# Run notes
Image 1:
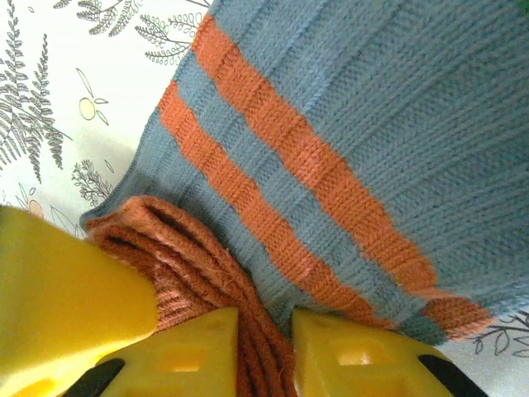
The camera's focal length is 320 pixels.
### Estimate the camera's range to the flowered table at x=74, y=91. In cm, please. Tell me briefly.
The depth of the flowered table at x=74, y=91 is 11.5 centimeters.

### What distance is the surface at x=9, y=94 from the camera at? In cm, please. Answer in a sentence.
The z-distance from the camera to the surface at x=9, y=94 is 13.5 centimeters.

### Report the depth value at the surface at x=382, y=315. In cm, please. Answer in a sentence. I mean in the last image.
Looking through the camera, the surface at x=382, y=315 is about 7.2 centimeters away.

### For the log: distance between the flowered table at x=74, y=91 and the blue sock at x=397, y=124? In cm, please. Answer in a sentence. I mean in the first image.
The vector from the flowered table at x=74, y=91 to the blue sock at x=397, y=124 has a length of 11.1 centimeters.

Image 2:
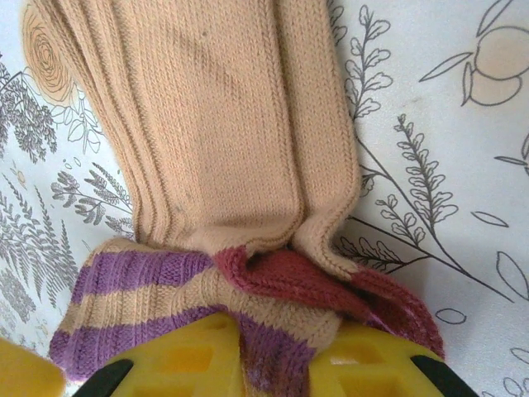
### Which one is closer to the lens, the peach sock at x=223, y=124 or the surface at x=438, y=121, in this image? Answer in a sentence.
In this photo, of the peach sock at x=223, y=124 and the surface at x=438, y=121, the one closer to the camera is the surface at x=438, y=121.

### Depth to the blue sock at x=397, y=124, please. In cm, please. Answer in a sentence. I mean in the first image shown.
The z-distance from the camera to the blue sock at x=397, y=124 is 6.0 centimeters.

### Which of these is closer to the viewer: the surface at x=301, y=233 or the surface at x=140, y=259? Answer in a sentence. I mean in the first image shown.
In the comparison between the surface at x=301, y=233 and the surface at x=140, y=259, the closer to the camera is the surface at x=301, y=233.

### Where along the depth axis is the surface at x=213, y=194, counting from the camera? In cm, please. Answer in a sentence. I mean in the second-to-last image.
Seen from the camera, the surface at x=213, y=194 lies at a depth of 8.9 centimeters.

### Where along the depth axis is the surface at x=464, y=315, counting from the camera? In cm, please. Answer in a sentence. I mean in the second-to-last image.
The range from the camera to the surface at x=464, y=315 is 6.5 centimeters.

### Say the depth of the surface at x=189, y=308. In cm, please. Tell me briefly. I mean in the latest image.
The depth of the surface at x=189, y=308 is 8.4 centimeters.

